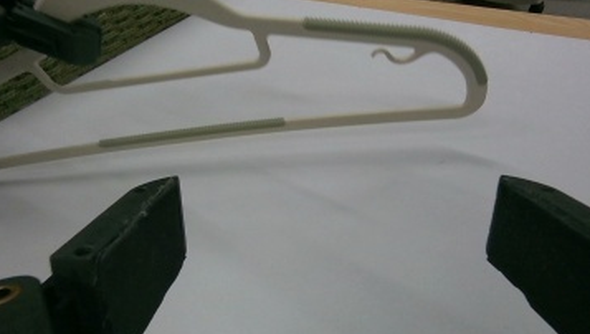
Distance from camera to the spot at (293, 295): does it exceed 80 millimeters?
Yes
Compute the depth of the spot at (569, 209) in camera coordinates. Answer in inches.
I'd estimate 2.9 inches.
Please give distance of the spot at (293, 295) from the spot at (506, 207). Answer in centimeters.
I'd say 13.8 centimeters.
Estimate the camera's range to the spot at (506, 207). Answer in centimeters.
The depth is 8.8 centimeters.
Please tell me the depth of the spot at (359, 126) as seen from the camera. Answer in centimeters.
Close to 29.5 centimeters.
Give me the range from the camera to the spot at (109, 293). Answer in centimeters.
It's roughly 6.3 centimeters from the lens.
